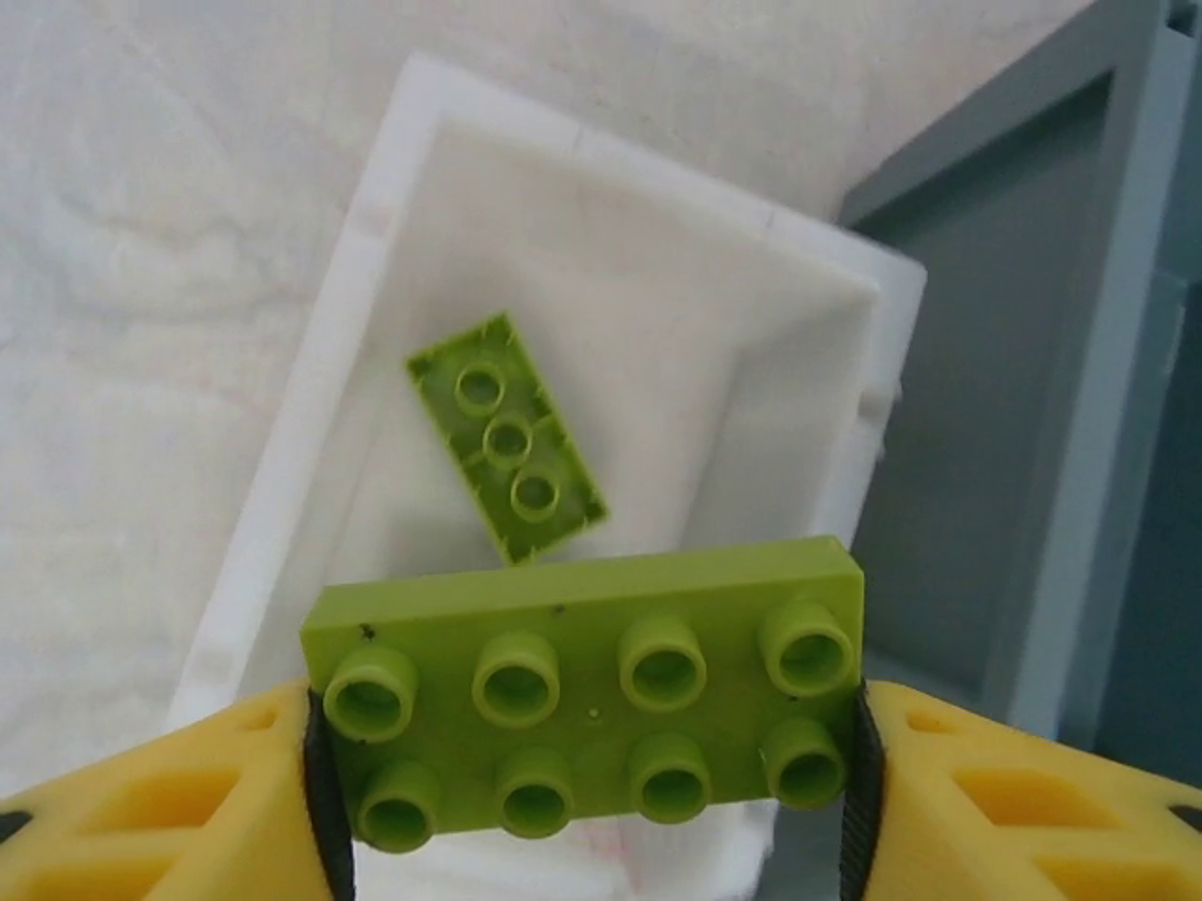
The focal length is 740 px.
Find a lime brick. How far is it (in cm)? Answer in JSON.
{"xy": [523, 699], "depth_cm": 8.3}
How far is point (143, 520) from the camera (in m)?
0.20
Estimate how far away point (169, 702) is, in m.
0.20
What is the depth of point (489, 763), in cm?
8.6
